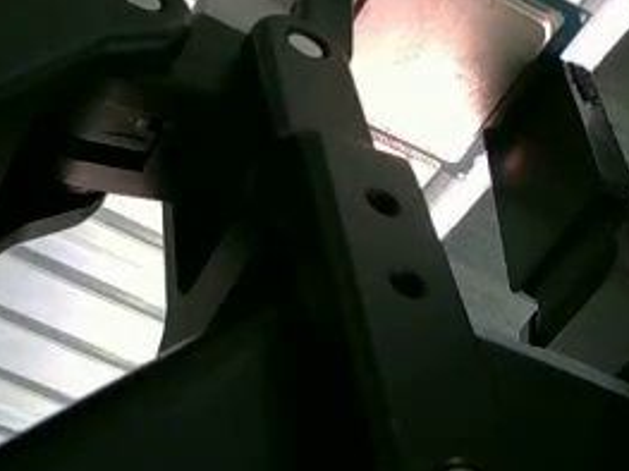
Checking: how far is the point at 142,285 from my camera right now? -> about 44.6cm
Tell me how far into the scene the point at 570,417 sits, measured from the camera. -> about 8.5cm
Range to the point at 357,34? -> about 14.4cm
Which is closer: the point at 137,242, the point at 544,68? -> the point at 544,68
